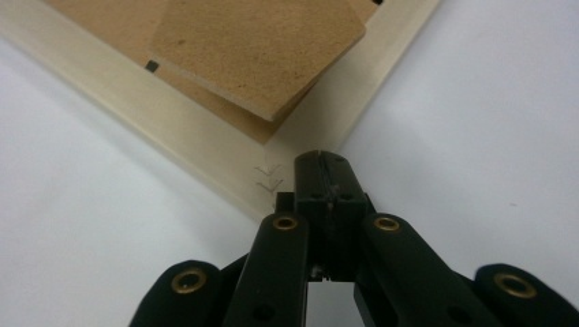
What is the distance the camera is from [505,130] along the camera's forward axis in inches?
5.65

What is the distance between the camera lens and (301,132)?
0.13 m

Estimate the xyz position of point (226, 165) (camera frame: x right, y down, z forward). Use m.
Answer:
(-0.024, 0.001, 0.114)

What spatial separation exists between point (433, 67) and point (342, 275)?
12.9 centimetres

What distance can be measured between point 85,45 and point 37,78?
0.089 ft

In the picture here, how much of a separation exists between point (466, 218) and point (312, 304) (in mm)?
75

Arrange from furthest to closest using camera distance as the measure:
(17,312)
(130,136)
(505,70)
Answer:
(505,70), (130,136), (17,312)

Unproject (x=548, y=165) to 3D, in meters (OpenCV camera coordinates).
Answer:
(0.120, 0.001, 0.137)

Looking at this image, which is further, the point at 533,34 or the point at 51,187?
the point at 533,34

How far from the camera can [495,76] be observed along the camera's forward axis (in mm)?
157

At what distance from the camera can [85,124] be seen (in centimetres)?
13.4

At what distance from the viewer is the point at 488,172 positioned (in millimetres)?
134

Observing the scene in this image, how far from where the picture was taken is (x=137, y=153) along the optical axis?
5.10 inches

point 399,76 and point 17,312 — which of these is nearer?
point 17,312

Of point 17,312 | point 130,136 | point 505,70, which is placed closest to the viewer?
point 17,312

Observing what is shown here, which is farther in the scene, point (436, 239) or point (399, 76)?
point (399, 76)

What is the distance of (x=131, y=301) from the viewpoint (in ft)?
0.35

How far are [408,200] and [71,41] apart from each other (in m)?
0.18

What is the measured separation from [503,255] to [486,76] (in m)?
0.09

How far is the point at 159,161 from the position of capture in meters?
0.13

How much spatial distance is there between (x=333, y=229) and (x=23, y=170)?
0.13 metres

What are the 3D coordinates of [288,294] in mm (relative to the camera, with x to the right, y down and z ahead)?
(0, 23, 51)

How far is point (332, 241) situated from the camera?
3.09 inches
